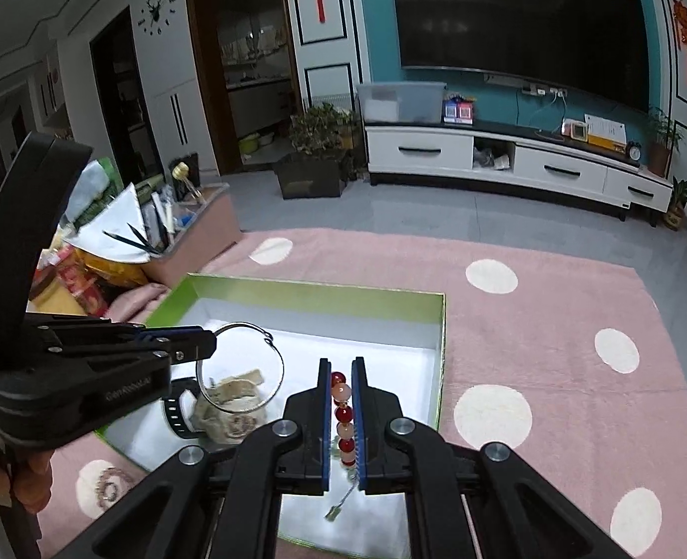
> How far away from the viewer does the surface at x=397, y=122 sit?
Around 1.54 metres.
> Can you tell how much farther the camera is from the surface at x=182, y=149 than from the surface at x=369, y=91?
Around 1.00 metres.
> What's the distance from my viewpoint to the surface at x=352, y=36?
Around 1.50 metres.
> Tell which is farther away: the surface at x=582, y=255 or the surface at x=573, y=280.
The surface at x=582, y=255.
> how far the surface at x=369, y=91 from the surface at x=352, y=36
Around 0.50 metres.
> Depth of the surface at x=417, y=49 from the viewer?
Around 1.42 metres.
> Could you work out the distance between the surface at x=417, y=49 and the surface at x=182, y=149?
Around 2.23 metres.
